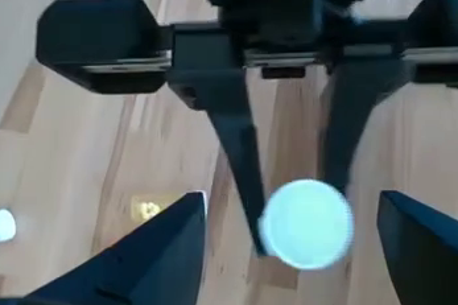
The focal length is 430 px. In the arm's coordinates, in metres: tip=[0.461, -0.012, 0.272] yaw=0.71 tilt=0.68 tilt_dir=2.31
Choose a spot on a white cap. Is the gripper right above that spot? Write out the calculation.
White cap: pixel (304, 225)
Where the gripper would land: (294, 221)
Offset right in the image ≈ 0.003 m
Offset up in the image ≈ -0.001 m
Image right, in the arm's axes = (cos(yaw), sin(yaw)) = (cos(0.71), sin(0.71)) = (0.758, 0.652)
Image up, in the arm's axes = (-sin(yaw), cos(yaw)) = (-0.652, 0.758)
Move = offset right * image right + offset up * image up = 0.003 * (0.758, 0.652) + (-0.001) * (-0.652, 0.758) = (0.003, 0.001) m
Goal = tip + move = (0.461, -0.012) + (0.003, 0.001) = (0.464, -0.011) m
Distance to move = sqrt(0.003^2 + 0.001^2) = 0.003 m
Lined up (within 0.02 m)? 0.003 < 0.02, so yes
